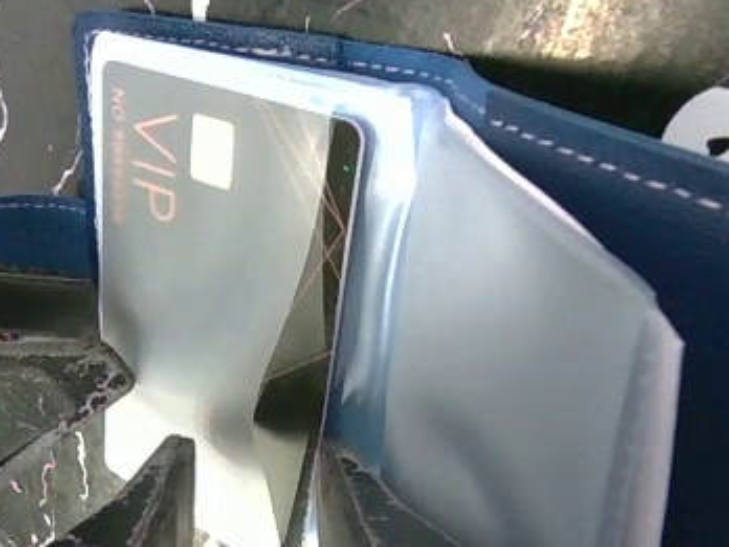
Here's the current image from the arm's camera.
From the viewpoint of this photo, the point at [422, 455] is 12.4 cm away.
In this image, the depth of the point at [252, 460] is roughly 14.9 cm.
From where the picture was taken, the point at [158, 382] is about 15.9 cm away.
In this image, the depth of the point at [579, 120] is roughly 10.9 cm.
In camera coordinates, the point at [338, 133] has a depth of 12.4 cm.
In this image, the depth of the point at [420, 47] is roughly 12.5 cm.
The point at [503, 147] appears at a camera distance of 11.4 cm.
